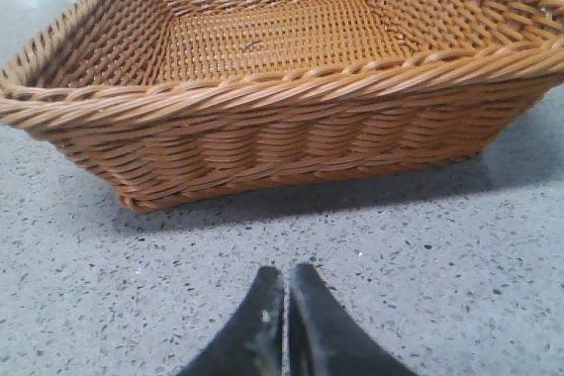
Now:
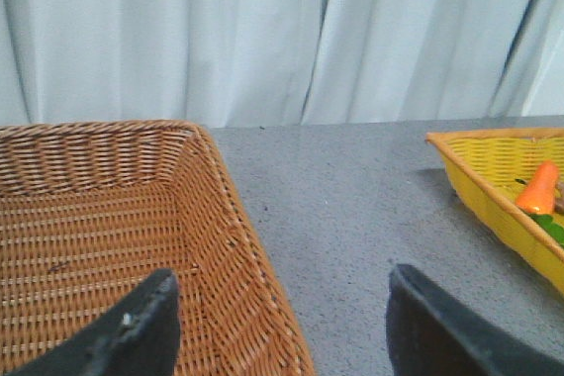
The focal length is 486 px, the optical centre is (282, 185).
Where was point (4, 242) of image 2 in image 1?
[199, 38]
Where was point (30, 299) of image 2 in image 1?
[228, 67]
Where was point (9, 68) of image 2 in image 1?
out of view
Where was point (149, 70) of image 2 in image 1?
out of view
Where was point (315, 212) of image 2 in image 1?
hidden
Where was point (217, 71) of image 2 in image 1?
out of view
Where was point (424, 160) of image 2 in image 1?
out of view
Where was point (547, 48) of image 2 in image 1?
out of view
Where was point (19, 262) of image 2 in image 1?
[214, 48]
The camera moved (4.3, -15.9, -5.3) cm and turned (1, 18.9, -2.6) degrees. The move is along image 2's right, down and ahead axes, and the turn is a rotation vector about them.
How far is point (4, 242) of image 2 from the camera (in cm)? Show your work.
Same point in image 1: (199, 38)
Lens distortion: small
Corrected for the turn = (199, 38) rotated by (-1, -18.9, 2.6) degrees = (26, 22)
Parallax in y = 22 - 242 = -220 px
Pixels from centre = 22 - 185 = -163 px
Depth = (focal length * move down - pixels from centre * move ahead) / parallax = (486 * (-15.9) - (-163) * (-5.3)) / (-220) = (-7727.4 - 863.9) / (-220) = -8591.3 / (-220) = 39.1 cm
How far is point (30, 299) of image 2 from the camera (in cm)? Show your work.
Same point in image 1: (228, 67)
Lens distortion: small
Corrected for the turn = (228, 67) rotated by (-1, -18.9, 2.6) degrees = (60, 59)
Parallax in y = 59 - 299 = -240 px
Pixels from centre = 59 - 185 = -126 px
Depth = (focal length * move down - pixels from centre * move ahead) / parallax = (486 * (-15.9) - (-126) * (-5.3)) / (-240) = (-7727.4 - 667.8) / (-240) = -8395.2 / (-240) = 35.0 cm
